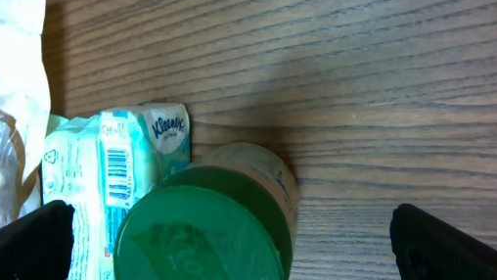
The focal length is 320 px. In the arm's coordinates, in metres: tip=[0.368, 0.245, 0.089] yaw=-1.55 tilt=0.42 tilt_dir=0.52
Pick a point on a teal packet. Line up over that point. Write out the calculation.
Teal packet: at (115, 152)
Where the gripper would land: (251, 195)
Gap right in the image ~ -0.074 m
Gap up in the image ~ 0.005 m
Image right, in the arm's axes = (cos(yaw), sin(yaw)) = (cos(-1.55), sin(-1.55)) = (0.021, -1.000)
Image up, in the arm's axes = (-sin(yaw), cos(yaw)) = (1.000, 0.021)
Move = gap right * image right + gap up * image up = -0.074 * (0.021, -1.000) + 0.005 * (1.000, 0.021) = (0.003, 0.074) m
Goal = tip + move = (0.368, 0.245) + (0.003, 0.074) = (0.371, 0.319) m
Length of the move = sqrt(0.003**2 + 0.074**2) = 0.074 m
Lined up to begin with (within 0.02 m)? 0.074 >= 0.02, so no
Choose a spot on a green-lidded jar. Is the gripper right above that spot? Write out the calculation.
Green-lidded jar: at (206, 230)
Where the gripper would land: (251, 195)
Gap right in the image ~ -0.014 m
Gap up in the image ~ -0.012 m
Image right, in the arm's axes = (cos(yaw), sin(yaw)) = (cos(-1.55), sin(-1.55)) = (0.021, -1.000)
Image up, in the arm's axes = (-sin(yaw), cos(yaw)) = (1.000, 0.021)
Move = gap right * image right + gap up * image up = -0.014 * (0.021, -1.000) + (-0.012) * (1.000, 0.021) = (-0.012, 0.014) m
Goal = tip + move = (0.368, 0.245) + (-0.012, 0.014) = (0.356, 0.259) m
Length of the move = sqrt((-0.012)**2 + 0.014**2) = 0.018 m
Lined up (within 0.02 m)? 0.018 < 0.02, so yes
